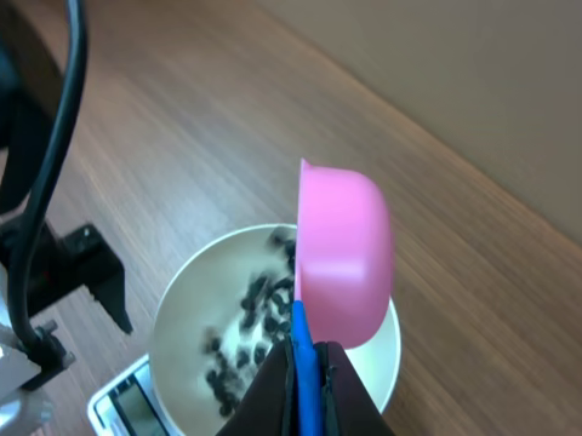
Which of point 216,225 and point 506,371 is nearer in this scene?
point 506,371

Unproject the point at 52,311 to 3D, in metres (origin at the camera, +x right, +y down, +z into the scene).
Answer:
(-0.226, 0.089, 0.381)

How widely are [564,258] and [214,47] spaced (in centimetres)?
54.9

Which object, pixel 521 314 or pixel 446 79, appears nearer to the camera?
pixel 521 314

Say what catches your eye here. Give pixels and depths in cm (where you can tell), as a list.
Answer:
- pink scoop (343, 254)
- white bowl (182, 303): 29.7 cm

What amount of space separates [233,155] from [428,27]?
0.879 ft

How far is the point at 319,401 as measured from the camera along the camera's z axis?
7.3 cm

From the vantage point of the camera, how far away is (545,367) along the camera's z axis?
0.346 metres

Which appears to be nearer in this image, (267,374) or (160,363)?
(267,374)

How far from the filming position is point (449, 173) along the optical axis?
1.538 feet

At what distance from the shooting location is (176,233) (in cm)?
42.7

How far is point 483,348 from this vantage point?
0.357 meters

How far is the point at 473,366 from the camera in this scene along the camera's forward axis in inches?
13.70

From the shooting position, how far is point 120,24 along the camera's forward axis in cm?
64.1

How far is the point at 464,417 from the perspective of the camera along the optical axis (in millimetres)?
326

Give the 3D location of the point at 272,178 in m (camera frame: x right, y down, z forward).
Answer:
(-0.022, -0.047, 0.466)

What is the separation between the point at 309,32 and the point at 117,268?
19.79 inches

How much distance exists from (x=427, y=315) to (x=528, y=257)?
5.37 inches
